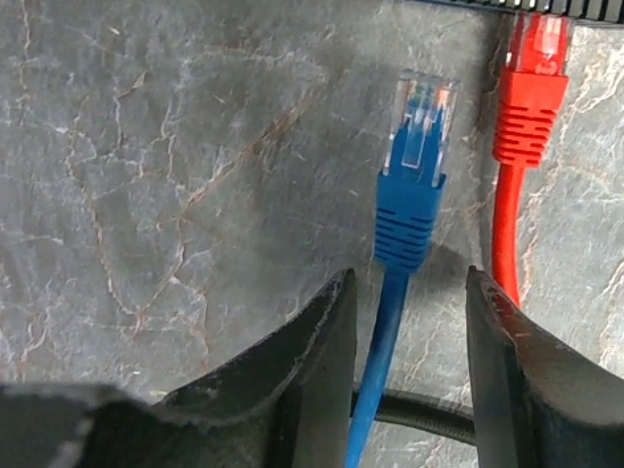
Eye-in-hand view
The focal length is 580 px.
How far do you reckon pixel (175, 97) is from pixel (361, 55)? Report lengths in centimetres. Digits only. 4.4
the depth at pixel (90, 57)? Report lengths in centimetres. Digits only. 13.6
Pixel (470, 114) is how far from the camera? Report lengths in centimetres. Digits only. 13.6
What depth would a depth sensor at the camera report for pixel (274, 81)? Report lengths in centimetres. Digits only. 13.6
